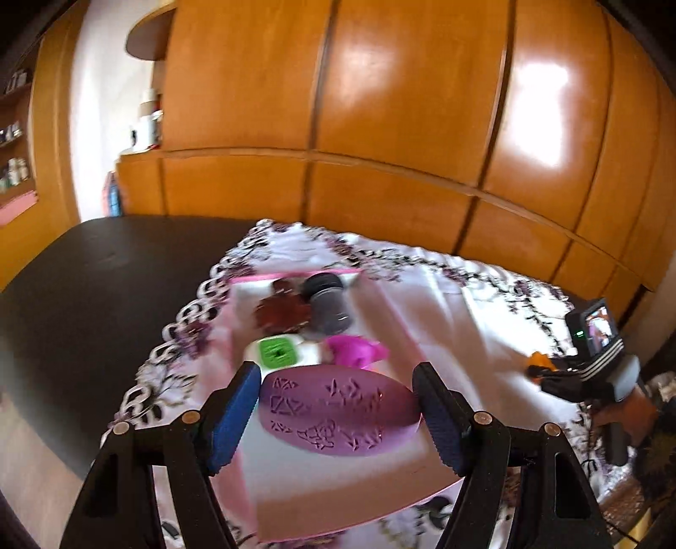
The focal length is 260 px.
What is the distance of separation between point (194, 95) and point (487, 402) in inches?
29.72

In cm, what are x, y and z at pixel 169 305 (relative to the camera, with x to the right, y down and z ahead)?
(-22.6, 1.5, 30.1)

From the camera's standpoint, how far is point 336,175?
502 millimetres

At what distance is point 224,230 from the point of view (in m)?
0.49

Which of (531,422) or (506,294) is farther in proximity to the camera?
(506,294)

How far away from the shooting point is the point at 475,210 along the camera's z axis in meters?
0.52

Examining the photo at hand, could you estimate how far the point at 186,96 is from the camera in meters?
0.38

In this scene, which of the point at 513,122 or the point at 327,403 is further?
the point at 513,122

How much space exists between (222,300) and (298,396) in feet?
0.88

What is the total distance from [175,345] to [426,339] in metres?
0.31

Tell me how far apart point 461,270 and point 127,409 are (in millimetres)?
585

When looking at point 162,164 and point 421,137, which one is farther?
point 162,164

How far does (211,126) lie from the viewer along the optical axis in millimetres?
431

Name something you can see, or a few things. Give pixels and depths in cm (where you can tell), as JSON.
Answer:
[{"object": "dark table", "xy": [85, 270]}, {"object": "purple lid", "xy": [338, 414], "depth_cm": 9.3}]

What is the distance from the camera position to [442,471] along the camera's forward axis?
178 millimetres

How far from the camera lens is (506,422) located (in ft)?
0.74

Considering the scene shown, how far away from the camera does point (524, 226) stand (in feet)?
1.72

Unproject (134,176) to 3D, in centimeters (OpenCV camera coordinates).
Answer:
(-55.8, -32.8, 49.9)
